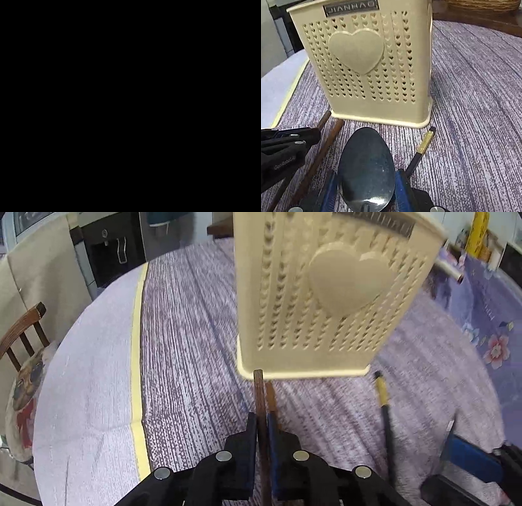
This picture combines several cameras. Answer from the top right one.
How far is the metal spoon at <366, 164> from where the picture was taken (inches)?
5 inches
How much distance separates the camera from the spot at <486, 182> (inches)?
6 inches
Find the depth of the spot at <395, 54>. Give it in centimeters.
17 centimeters
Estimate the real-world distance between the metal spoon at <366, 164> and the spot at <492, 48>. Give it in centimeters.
40 centimeters
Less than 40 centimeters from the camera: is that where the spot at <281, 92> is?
Yes
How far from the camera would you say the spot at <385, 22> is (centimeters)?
15 centimeters
